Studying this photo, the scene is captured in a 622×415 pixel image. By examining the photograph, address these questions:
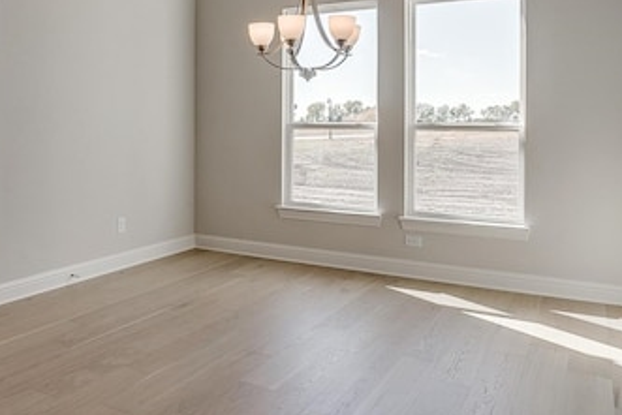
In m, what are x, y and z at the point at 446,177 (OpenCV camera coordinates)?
(1.06, -0.26, 5.07)

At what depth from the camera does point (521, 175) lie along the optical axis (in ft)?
15.9

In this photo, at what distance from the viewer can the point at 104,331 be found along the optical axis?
11.7ft

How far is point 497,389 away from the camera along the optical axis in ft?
10.1

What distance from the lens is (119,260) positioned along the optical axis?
5064 mm

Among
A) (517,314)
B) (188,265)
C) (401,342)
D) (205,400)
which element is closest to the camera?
(205,400)

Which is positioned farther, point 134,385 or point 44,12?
point 44,12

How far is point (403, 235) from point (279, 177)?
1.24 meters

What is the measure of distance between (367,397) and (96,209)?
2867 millimetres

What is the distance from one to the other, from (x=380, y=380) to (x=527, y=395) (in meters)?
0.65

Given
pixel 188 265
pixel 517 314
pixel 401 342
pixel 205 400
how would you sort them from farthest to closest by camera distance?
pixel 188 265 > pixel 517 314 > pixel 401 342 > pixel 205 400

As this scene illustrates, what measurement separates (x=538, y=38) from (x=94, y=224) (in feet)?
12.2

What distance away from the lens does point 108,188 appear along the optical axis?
4888 mm

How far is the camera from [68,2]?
432 centimetres

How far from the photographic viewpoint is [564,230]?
4.75 meters

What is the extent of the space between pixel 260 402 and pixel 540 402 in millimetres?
1254

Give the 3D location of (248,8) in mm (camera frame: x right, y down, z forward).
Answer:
(-593, -1896, 5558)

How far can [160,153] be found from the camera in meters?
5.50

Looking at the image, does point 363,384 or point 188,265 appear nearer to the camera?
point 363,384

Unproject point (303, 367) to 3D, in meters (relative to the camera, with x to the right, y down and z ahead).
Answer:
(-0.06, 0.81, 3.21)

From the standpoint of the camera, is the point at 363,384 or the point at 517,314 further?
the point at 517,314

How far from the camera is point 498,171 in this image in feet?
16.1

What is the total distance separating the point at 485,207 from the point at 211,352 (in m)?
2.63
